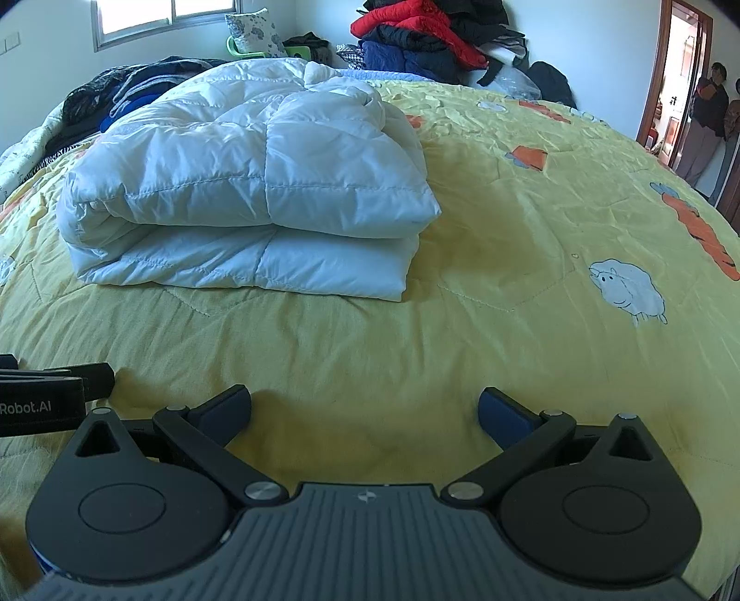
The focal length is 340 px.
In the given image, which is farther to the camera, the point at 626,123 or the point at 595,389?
the point at 626,123

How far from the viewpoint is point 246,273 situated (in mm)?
181

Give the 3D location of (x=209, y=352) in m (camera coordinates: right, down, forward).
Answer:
(-0.080, 0.021, 0.163)

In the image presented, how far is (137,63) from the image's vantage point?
4.333 ft

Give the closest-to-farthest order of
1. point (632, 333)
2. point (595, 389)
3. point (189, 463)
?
1. point (189, 463)
2. point (595, 389)
3. point (632, 333)

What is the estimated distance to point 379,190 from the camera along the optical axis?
154mm

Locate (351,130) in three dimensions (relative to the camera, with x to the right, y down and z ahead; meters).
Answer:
(-0.008, -0.094, 0.164)

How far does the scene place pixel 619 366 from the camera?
156 millimetres

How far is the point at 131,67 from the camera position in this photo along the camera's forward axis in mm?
717

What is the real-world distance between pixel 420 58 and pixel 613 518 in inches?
66.02

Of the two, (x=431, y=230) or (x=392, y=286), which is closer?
(x=392, y=286)

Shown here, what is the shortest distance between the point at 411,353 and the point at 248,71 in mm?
265

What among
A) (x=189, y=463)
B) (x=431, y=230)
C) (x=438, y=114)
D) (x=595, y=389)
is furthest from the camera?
(x=438, y=114)

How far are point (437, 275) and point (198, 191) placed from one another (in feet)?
0.458

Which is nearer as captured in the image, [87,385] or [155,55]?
[87,385]

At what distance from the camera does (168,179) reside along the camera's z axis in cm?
13.5

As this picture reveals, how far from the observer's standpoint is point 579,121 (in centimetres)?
57.7

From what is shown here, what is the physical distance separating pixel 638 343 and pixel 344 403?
183mm

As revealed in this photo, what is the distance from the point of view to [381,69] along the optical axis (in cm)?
128.7

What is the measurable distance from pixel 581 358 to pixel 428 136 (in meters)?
0.327

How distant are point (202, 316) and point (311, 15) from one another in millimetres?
2963

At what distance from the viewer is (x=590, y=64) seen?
4.112 feet

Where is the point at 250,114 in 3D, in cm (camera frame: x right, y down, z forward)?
(-7.5, -12.8, 19.2)
